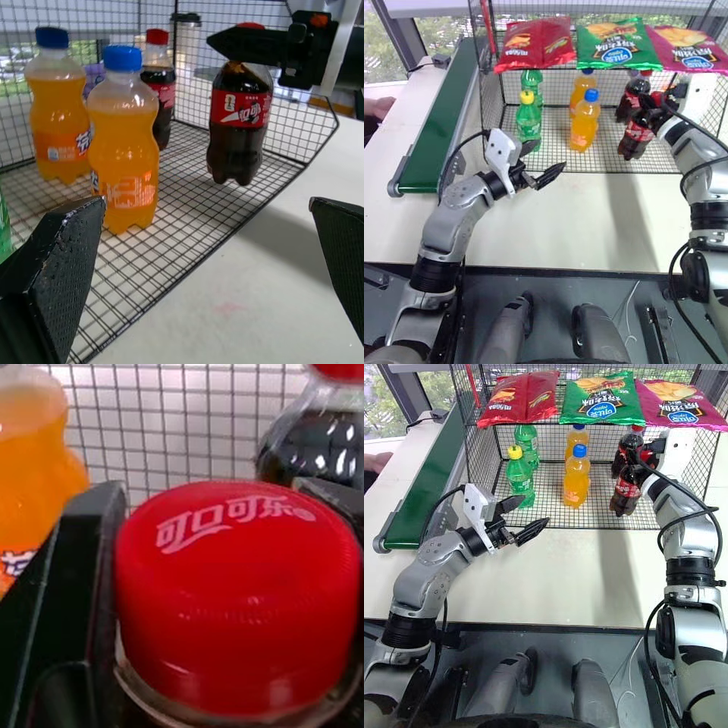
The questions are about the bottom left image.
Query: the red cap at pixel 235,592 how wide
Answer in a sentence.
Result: The real-world width of the red cap at pixel 235,592 is close to 2.9 cm.
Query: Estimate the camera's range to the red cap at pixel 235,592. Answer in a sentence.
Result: The red cap at pixel 235,592 has a depth from the camera of 6.5 cm.
